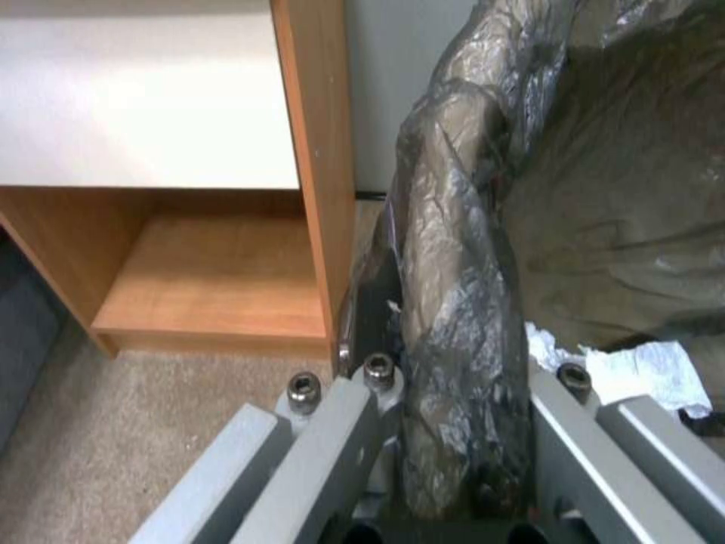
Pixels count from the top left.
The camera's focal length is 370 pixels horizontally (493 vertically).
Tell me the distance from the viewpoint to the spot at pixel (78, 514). About 19.2 inches.
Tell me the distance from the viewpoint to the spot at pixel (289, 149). About 13.8 inches.
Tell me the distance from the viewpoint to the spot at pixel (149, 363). About 23.7 inches.
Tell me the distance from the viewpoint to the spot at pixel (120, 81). About 12.5 inches.
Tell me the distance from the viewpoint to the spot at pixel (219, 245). About 25.1 inches.
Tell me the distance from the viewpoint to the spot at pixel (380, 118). About 26.5 inches.
